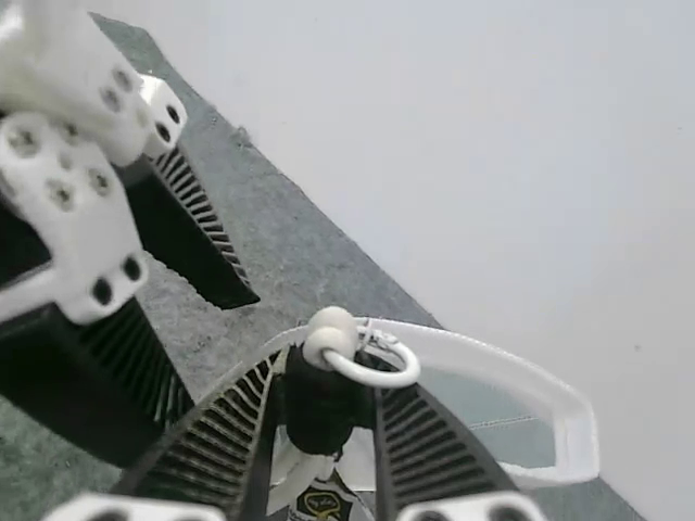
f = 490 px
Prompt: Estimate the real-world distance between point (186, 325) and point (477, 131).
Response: 33.7 centimeters

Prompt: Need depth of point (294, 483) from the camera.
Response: 13.6 centimeters

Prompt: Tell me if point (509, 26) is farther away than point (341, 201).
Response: nope

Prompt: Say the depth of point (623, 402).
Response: 48.5 centimeters

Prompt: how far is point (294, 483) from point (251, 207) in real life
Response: 43.8 centimeters

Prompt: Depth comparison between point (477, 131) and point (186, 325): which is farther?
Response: point (477, 131)

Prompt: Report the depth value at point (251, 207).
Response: 54.5 centimeters

